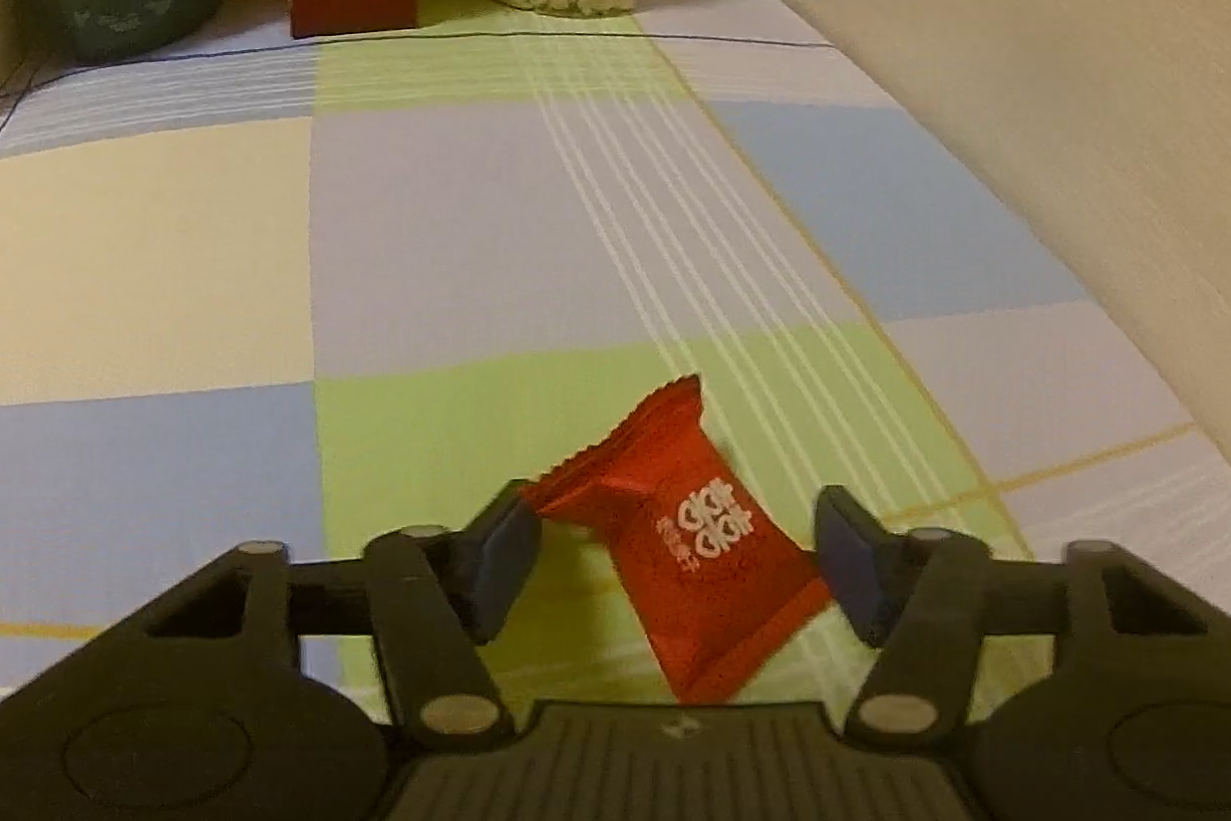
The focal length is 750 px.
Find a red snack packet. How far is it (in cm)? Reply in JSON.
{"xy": [718, 586], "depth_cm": 14.3}
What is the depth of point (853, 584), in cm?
11.6
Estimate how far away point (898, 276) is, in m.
0.265
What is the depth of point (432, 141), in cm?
27.4
